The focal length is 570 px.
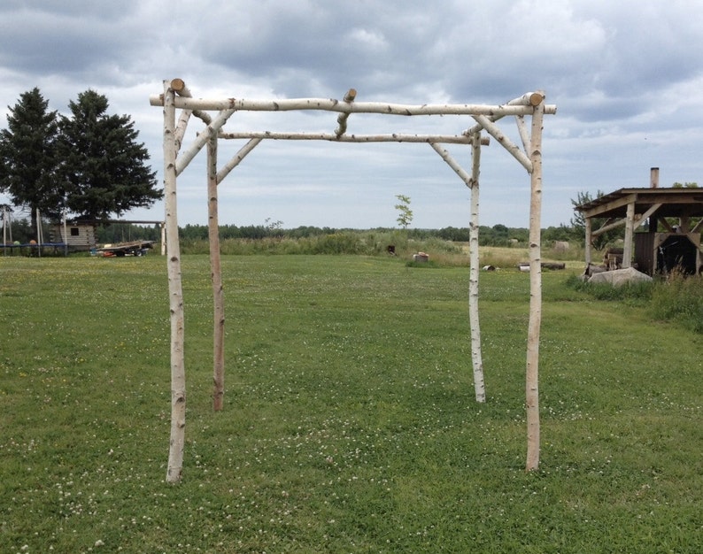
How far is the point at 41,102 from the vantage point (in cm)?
4750

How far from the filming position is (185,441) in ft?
20.8

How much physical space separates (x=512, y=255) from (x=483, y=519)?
129ft

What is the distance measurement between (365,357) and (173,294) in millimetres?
5618

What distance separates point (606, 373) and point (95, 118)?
48.3 metres

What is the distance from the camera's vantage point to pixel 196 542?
14.4 feet

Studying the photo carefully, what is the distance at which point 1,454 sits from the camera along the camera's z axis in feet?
19.2

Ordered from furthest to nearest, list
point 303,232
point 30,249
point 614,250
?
1. point 303,232
2. point 30,249
3. point 614,250

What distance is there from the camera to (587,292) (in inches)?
766

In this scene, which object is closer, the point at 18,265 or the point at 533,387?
the point at 533,387

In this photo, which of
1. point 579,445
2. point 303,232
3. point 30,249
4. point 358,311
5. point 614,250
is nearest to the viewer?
point 579,445

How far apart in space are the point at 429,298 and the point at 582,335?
648cm

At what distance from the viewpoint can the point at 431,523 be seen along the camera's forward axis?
4656 millimetres

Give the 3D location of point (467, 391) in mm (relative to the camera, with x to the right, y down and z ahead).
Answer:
(1701, 1675, 8320)

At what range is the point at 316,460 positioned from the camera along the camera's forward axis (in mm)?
5844

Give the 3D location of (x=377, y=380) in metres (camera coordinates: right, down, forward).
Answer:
(0.41, 1.61, 8.91)

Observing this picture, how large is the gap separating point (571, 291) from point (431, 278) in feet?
22.9

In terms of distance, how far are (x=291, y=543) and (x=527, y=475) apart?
2.44 meters

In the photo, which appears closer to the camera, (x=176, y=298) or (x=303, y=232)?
(x=176, y=298)

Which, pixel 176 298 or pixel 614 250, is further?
pixel 614 250

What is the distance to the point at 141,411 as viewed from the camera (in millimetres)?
7230

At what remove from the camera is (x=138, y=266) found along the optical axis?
29.2 metres

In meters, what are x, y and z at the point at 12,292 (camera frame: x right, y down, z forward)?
(-10.05, 0.46, 16.89)
